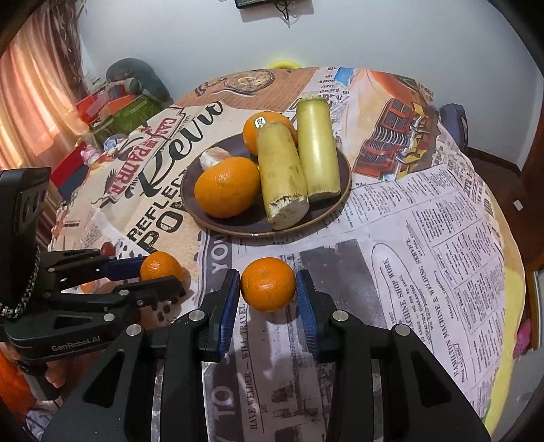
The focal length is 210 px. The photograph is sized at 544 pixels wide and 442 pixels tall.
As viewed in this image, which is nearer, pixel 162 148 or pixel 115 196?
pixel 115 196

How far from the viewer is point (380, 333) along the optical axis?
0.211 feet

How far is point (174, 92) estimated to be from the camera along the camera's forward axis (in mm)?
1255

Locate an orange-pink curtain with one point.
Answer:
(31,112)

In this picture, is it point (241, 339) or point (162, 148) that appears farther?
point (162, 148)

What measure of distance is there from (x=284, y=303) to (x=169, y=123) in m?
0.483

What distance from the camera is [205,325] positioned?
74 mm

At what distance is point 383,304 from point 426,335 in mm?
47

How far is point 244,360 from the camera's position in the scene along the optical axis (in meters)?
0.124

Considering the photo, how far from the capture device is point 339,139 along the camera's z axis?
260 millimetres

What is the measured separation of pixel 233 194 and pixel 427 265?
0.584 ft

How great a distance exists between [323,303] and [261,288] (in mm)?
36

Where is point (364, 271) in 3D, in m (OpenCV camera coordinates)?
(0.080, 0.037, 0.154)

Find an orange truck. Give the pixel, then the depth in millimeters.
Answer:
(394, 143), 240 millimeters

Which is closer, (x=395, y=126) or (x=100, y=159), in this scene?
(x=395, y=126)

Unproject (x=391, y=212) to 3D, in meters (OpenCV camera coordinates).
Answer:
(0.122, -0.013, 0.178)

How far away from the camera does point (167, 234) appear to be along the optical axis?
21.9 cm

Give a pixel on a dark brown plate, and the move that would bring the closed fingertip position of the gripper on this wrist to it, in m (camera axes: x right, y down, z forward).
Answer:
[211, 221], offset (-0.052, -0.040, 0.064)

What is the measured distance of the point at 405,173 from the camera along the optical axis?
204 mm

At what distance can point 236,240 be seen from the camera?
0.628ft
